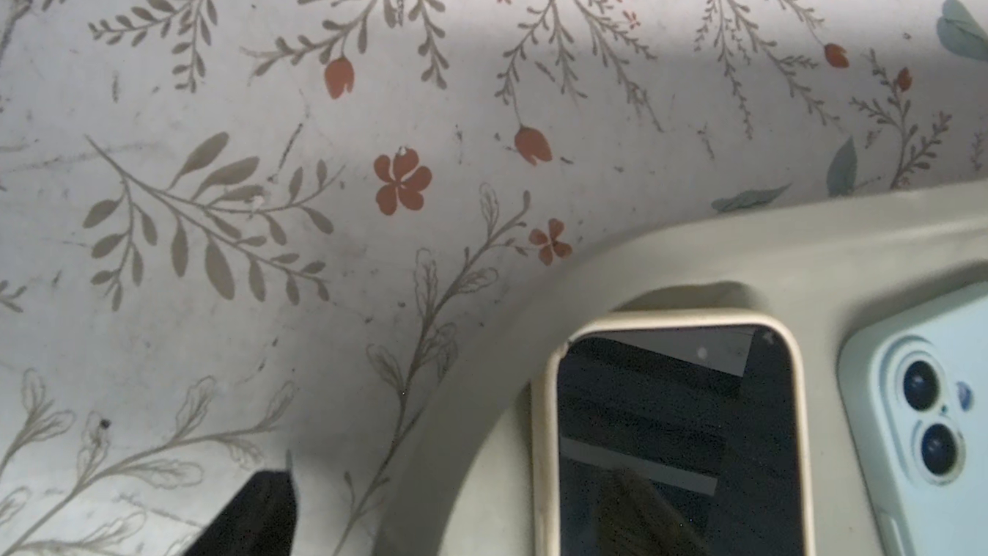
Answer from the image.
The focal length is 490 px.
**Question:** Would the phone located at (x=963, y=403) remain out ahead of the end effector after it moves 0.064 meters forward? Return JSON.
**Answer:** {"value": false}

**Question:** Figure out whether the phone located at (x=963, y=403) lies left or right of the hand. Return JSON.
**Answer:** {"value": "right"}

